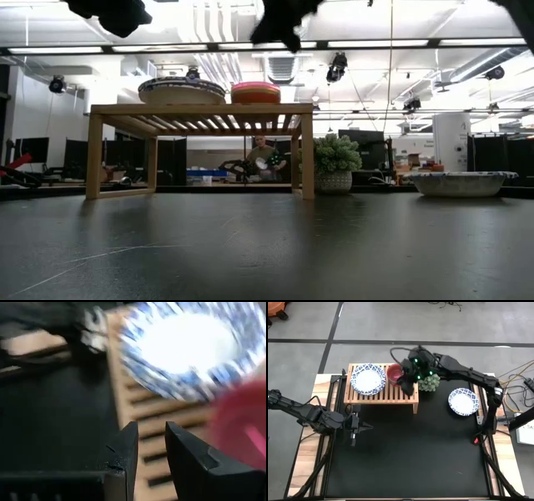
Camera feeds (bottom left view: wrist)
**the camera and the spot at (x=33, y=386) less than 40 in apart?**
yes

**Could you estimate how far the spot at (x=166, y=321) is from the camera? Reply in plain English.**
It's 12.0 in away.

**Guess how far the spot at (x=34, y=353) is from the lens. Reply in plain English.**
I'd estimate 23.0 in.

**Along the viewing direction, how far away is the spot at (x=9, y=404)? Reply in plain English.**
It's 21.1 in away.

